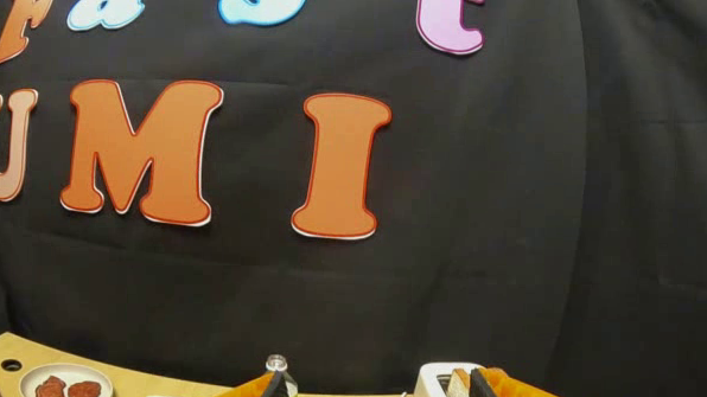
(1) Any idea how far the spot at pixel [325, 219] is from the spot at pixel [192, 285] (inches)? Roughly is fine. Answer in a sentence.
Solution: Going straight from the spot at pixel [325, 219] to the spot at pixel [192, 285] covers 12 inches.
(2) Answer this for the image: the spot at pixel [192, 285] closer to the camera than the spot at pixel [528, 93]? Answer yes or no.
Solution: yes
(3) Taking depth into account, what's the distance between the spot at pixel [583, 382] and the spot at pixel [639, 192] (inches)? Roughly is fine. Answer in a sentence.
Solution: The distance separating the spot at pixel [583, 382] and the spot at pixel [639, 192] is roughly 20 inches.
(4) Looking at this photo, what's the depth of the spot at pixel [358, 21] (inches)? Roughly is fine. Answer in a sentence.
Solution: The camera is separated from the spot at pixel [358, 21] by 30 inches.
(5) What depth does the camera see the spot at pixel [331, 378] at (inches)? Roughly is fine. Answer in a sentence.
Solution: Along the camera's viewing axis, the spot at pixel [331, 378] is 29 inches out.
(6) In this picture, how far from the camera is the spot at pixel [639, 192] (inches)? Roughly is fine. Answer in a sentence.
Solution: The spot at pixel [639, 192] lies at roughly 27 inches from the camera.
(7) What's the distance between the spot at pixel [358, 21] and the spot at pixel [528, 93] (inches)? Roughly is fine. Answer in a sentence.
Solution: A string stretched from the spot at pixel [358, 21] to the spot at pixel [528, 93] would measure 17 inches.
(8) the depth at the spot at pixel [325, 219] (inches)? Roughly is fine. Answer in a sentence.
Solution: Looking through the camera, the spot at pixel [325, 219] is about 29 inches away.
